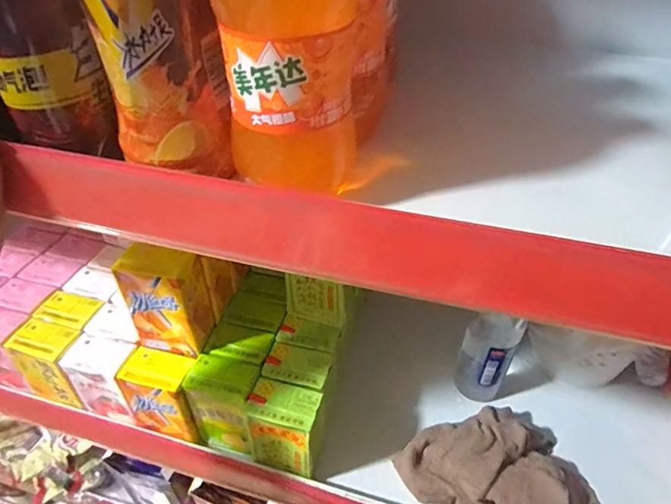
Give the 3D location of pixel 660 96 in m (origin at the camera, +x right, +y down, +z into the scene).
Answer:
(0.234, -0.112, 0.332)

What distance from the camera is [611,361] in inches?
19.23

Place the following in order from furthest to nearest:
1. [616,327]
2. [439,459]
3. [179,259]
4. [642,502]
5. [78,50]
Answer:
[642,502], [439,459], [179,259], [78,50], [616,327]

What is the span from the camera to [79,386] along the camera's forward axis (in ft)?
1.573

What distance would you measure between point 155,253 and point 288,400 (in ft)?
0.589

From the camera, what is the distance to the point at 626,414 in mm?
543

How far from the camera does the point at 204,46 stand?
21.4 cm

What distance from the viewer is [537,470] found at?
0.440m

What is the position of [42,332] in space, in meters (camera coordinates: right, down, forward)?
(-0.308, 0.085, 0.485)

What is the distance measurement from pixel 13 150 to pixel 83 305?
1.022 feet

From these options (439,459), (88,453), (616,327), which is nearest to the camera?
(616,327)

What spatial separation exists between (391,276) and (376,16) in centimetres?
13.3

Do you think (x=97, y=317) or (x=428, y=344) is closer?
(x=97, y=317)

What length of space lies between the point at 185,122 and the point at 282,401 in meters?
0.286

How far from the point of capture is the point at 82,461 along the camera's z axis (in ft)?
2.248

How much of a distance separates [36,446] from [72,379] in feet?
1.172

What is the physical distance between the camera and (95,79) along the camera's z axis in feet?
0.774

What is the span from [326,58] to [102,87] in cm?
12.9

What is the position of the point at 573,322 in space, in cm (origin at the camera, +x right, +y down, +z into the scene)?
(10.4, 3.1, 20.2)

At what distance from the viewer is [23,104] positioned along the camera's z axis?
0.236 meters

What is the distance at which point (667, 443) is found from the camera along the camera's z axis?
49.9 centimetres

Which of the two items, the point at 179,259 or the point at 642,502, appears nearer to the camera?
the point at 179,259

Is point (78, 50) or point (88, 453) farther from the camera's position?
point (88, 453)
